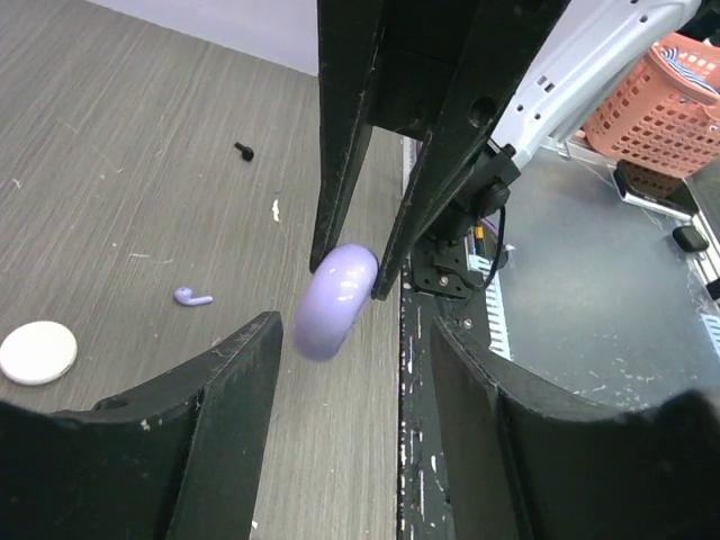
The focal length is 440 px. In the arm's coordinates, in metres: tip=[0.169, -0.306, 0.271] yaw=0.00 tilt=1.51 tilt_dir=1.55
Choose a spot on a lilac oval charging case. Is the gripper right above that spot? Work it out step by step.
Lilac oval charging case: at (335, 297)
Where the gripper would land: (351, 325)
Error right in the picture ≈ -0.007 m
Error up in the picture ≈ 0.007 m
Picture right, in the arm's axes = (cos(yaw), sin(yaw)) = (cos(0.00), sin(0.00)) = (1.000, 0.000)
Picture up, in the arm's axes = (-sin(yaw), cos(yaw)) = (0.000, 1.000)
Move = error right × picture right + error up × picture up = -0.007 × (1.000, 0.000) + 0.007 × (0.000, 1.000) = (-0.007, 0.007) m
Goal = tip + move = (0.169, -0.306) + (-0.007, 0.007) = (0.162, -0.299) m
Distance to move = √((-0.007)² + 0.007²) = 0.010 m
Lined up (within 0.02 m)? 0.010 < 0.02, so yes
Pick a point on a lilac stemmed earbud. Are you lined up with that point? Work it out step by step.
Lilac stemmed earbud: at (183, 293)
Where the gripper would land: (351, 325)
Error right in the picture ≈ -0.096 m
Error up in the picture ≈ 0.145 m
Picture right, in the arm's axes = (cos(yaw), sin(yaw)) = (cos(0.00), sin(0.00)) = (1.000, 0.000)
Picture up, in the arm's axes = (-sin(yaw), cos(yaw)) = (0.000, 1.000)
Move = error right × picture right + error up × picture up = -0.096 × (1.000, 0.000) + 0.145 × (0.000, 1.000) = (-0.096, 0.145) m
Goal = tip + move = (0.169, -0.306) + (-0.096, 0.145) = (0.073, -0.161) m
Distance to move = √((-0.096)² + 0.145²) = 0.174 m
Lined up (within 0.02 m)? 0.174 ≥ 0.02, so no
